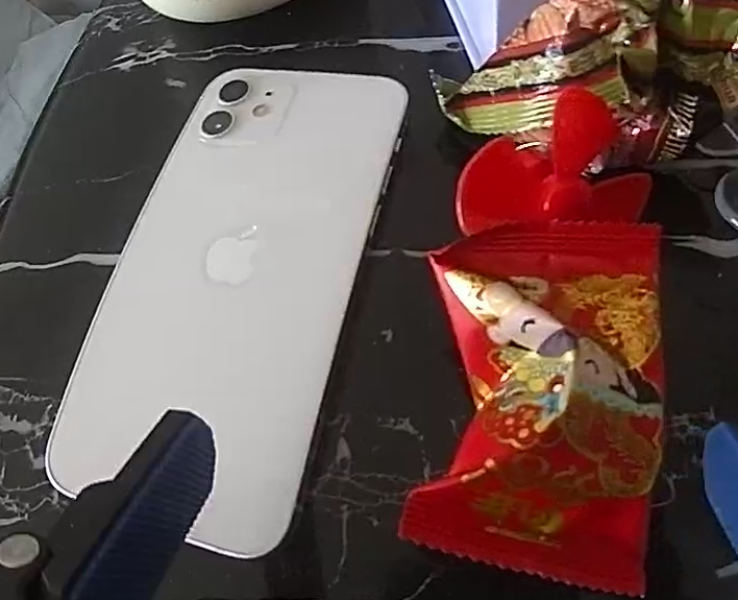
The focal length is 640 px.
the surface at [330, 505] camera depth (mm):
145
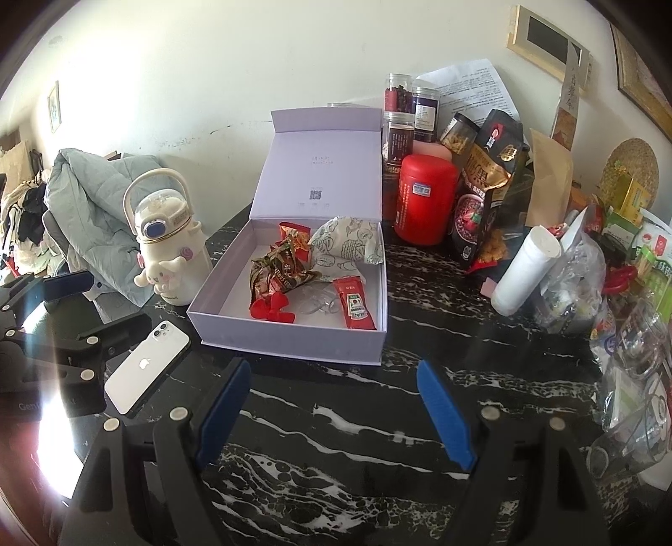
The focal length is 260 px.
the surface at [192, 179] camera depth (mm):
768
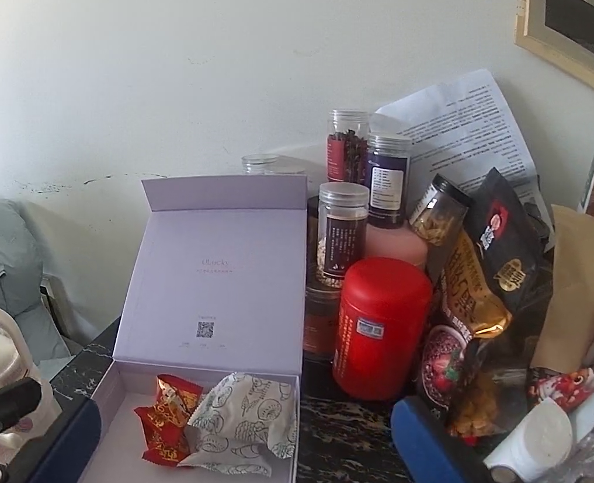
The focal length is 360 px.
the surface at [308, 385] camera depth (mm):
429
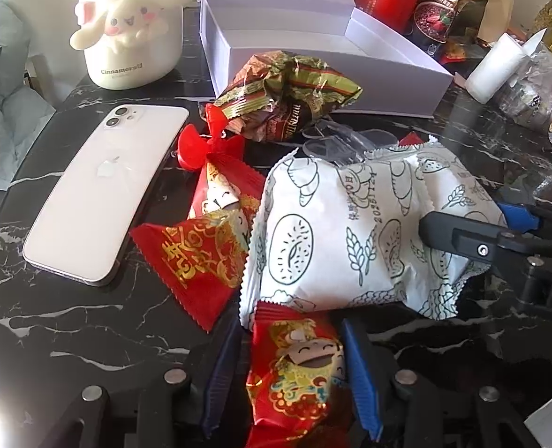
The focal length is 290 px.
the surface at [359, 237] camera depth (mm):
112
